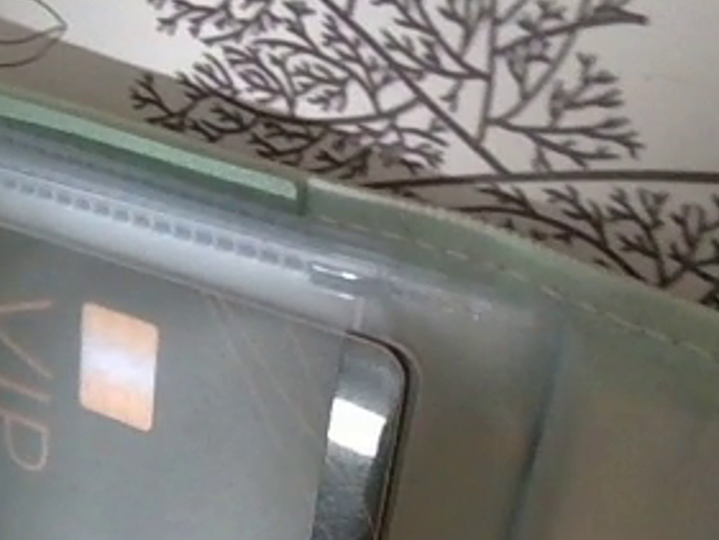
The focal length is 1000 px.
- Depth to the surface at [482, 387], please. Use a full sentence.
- The depth of the surface at [482, 387] is 0.084 m.
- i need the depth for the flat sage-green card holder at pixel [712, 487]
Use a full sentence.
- In camera coordinates, the flat sage-green card holder at pixel [712, 487] has a depth of 0.078 m.
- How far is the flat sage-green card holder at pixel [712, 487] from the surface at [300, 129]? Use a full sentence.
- The Euclidean distance from the flat sage-green card holder at pixel [712, 487] to the surface at [300, 129] measures 0.046 m.
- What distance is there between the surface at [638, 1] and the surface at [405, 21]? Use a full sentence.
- distance from the surface at [638, 1] to the surface at [405, 21] is roughly 0.019 m
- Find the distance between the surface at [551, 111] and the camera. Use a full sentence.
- From where the picture was taken, the surface at [551, 111] is about 0.080 m away.
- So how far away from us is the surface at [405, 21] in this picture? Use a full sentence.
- From the look of it, the surface at [405, 21] is 0.084 m from the camera.
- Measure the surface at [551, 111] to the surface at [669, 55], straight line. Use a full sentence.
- The distance of the surface at [551, 111] from the surface at [669, 55] is about 0.010 m.
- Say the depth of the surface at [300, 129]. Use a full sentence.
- The depth of the surface at [300, 129] is 0.091 m.
